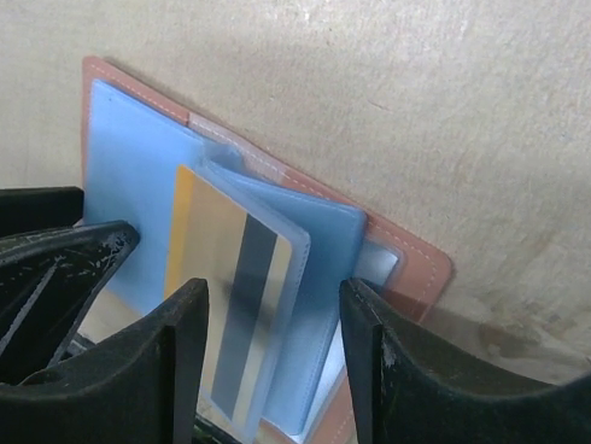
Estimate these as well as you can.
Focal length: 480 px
Report the depth value at the spot at (551, 57).

108 millimetres

Can you tell how far the spot at (17, 381) is from the camera?

163 millimetres

Determine the distance from the spot at (280, 100) to the spot at (17, 381).

135 millimetres

Would the spot at (556, 62) be more than 300 millimetres from the camera in this shot? Write 1 for yes and 0 for no.

0

Hey, which is nearer the camera, the spot at (280, 100) or the spot at (493, 205)?

the spot at (493, 205)

From the camera, how far is the spot at (545, 273)?

121 millimetres

Along the viewing direction, how far away is the spot at (556, 380)?

127 millimetres

